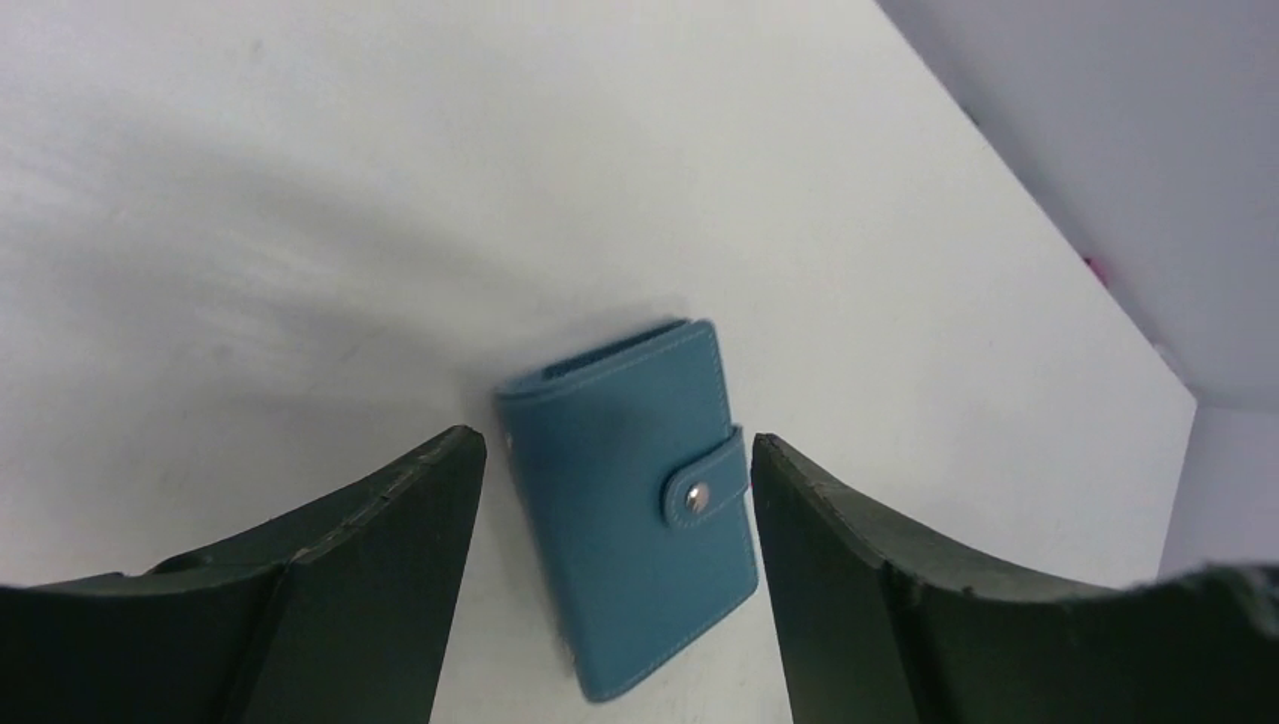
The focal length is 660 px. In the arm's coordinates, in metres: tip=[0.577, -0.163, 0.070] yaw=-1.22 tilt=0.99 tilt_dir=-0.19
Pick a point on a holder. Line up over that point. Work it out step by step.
Holder: at (634, 515)
Going straight down, the gripper lands at: (541, 424)
Offset right in the picture ≈ 0.031 m
Offset up in the picture ≈ -0.031 m
Picture right, in the arm's axes = (cos(yaw), sin(yaw)) = (cos(-1.22), sin(-1.22)) = (0.344, -0.939)
Picture up, in the arm's axes = (-sin(yaw), cos(yaw)) = (0.939, 0.344)
Move = offset right × picture right + offset up × picture up = 0.031 × (0.344, -0.939) + (-0.031) × (0.939, 0.344) = (-0.018, -0.040) m
Target = tip + move = (0.577, -0.163) + (-0.018, -0.040) = (0.559, -0.203) m
Length of the move = √((-0.018)² + (-0.040)²) = 0.044 m
Lined up before the move (within 0.02 m)? 0.044 ≥ 0.02, so no
